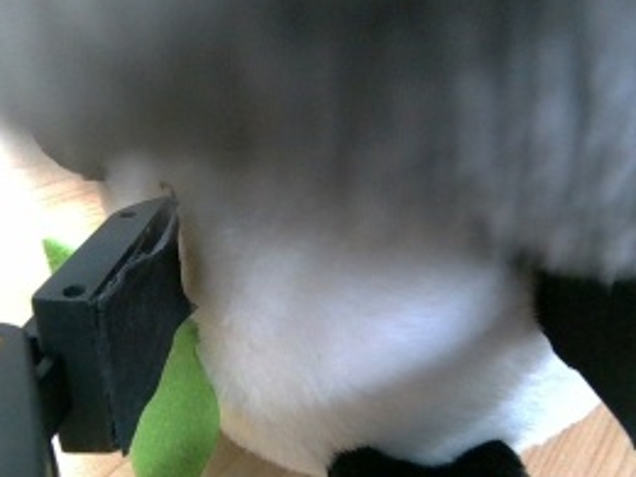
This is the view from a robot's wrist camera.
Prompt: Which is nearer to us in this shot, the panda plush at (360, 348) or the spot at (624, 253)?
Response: Pretty sure it's the spot at (624, 253).

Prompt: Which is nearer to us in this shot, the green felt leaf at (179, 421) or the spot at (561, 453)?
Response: Pretty sure it's the green felt leaf at (179, 421).

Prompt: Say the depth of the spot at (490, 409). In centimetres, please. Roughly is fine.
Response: It's about 10 centimetres away.

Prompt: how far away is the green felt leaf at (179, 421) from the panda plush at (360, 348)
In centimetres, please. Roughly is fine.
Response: ~4 centimetres

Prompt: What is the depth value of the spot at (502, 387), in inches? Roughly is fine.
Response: Somewhere near 4 inches.

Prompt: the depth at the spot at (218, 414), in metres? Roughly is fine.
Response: 0.11 metres.

